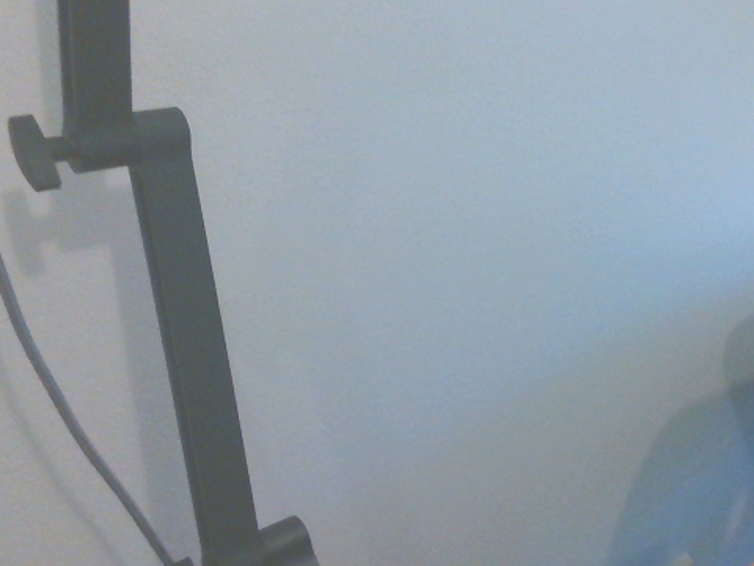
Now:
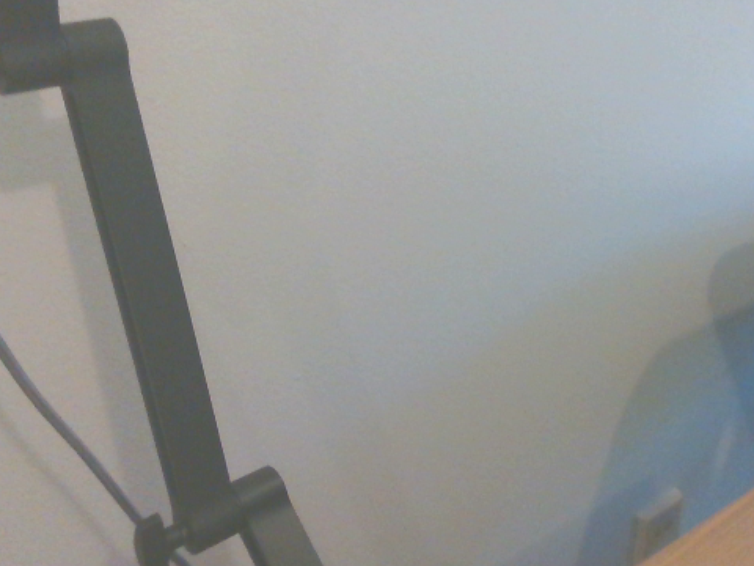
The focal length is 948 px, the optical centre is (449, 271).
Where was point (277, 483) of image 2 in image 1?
[302, 533]
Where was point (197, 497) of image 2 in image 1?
[230, 547]
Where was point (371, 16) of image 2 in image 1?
[409, 96]
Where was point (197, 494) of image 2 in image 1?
[230, 544]
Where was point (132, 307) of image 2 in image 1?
[181, 367]
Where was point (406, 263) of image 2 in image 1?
[431, 325]
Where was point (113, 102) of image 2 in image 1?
[175, 180]
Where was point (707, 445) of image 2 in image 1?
[720, 510]
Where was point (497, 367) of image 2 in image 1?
[514, 426]
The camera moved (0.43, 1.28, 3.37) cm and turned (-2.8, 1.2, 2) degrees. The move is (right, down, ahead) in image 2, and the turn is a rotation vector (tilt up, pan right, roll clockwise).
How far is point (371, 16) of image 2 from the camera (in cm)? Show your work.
Same point in image 1: (409, 96)
Lens distortion: small
Without the rotation = (409, 96) rotated by (2.8, -1.2, -2) degrees = (382, 49)
Disparity in y = 49 - 16 = 33 px
Pixels from centre = 49 - 271 = -222 px
Depth = (focal length * move down - pixels from centre * move ahead) / disparity = (948 * 1.28 - (-222) * 3.37) / 33 = (1213.44 - (-748.14)) / 33 = 1961.58 / 33 = 59.4 cm
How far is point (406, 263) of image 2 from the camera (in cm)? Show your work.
Same point in image 1: (431, 325)
Lens distortion: small
Without the rotation = (431, 325) rotated by (2.8, -1.2, -2) degrees = (412, 280)
Disparity in y = 280 - 263 = 17 px
Pixels from centre = 280 - 271 = 9 px
Depth = (focal length * move down - pixels from centre * move ahead) / disparity = (948 * 1.28 - 9 * 3.37) / 17 = (1213.44 - 30.33) / 17 = 1183.11 / 17 = 69.6 cm
